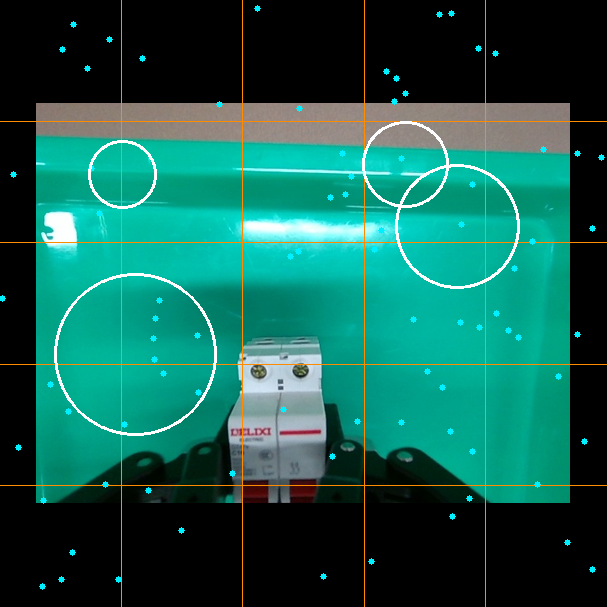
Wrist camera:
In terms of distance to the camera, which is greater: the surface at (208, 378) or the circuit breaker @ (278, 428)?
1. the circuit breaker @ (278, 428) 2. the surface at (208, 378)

2.

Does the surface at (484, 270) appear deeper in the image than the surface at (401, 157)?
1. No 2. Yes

2.

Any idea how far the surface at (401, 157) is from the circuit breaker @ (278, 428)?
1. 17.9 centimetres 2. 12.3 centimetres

2.

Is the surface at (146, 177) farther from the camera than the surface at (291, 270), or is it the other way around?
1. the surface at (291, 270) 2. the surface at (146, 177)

1.

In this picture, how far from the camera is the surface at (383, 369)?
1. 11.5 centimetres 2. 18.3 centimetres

2.

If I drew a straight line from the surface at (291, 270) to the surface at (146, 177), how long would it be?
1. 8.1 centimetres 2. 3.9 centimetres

1.

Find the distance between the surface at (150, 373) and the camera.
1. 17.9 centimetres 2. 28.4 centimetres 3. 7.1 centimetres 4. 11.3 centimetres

1.

